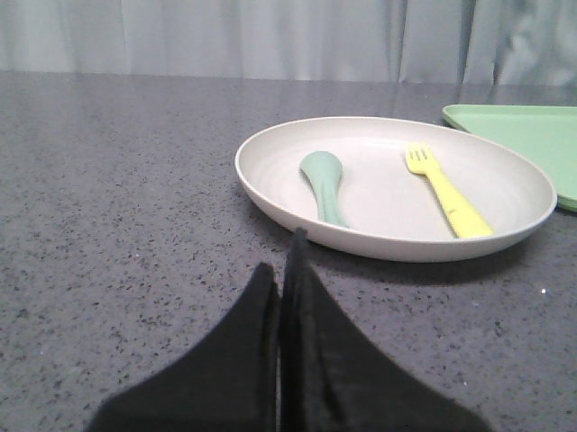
Question: Report the depth value at the point at x=242, y=320. In cm, please.
Answer: 8.7 cm.

Question: What's the length of the vector from the point at x=199, y=279 to the point at x=527, y=271 (cm)?
Answer: 19.0 cm.

Question: Is the point at x=420, y=319 nearer the camera than the point at x=435, y=20, or is it the reverse?
Answer: The point at x=420, y=319.

Question: Let me know the depth of the point at x=199, y=279. In cm, please.
Answer: 24.4 cm.

Question: How far apart are the point at x=242, y=320 and the point at x=420, y=319 in real space, point to point (cm)?
Answer: 15.8 cm.

Question: Estimate the distance between the camera and the point at x=527, y=271. In cm, please.
Answer: 26.2 cm.

Question: Does the gap between the lens and the point at x=491, y=40 exceed 40 cm? Answer yes or no.
Answer: Yes.

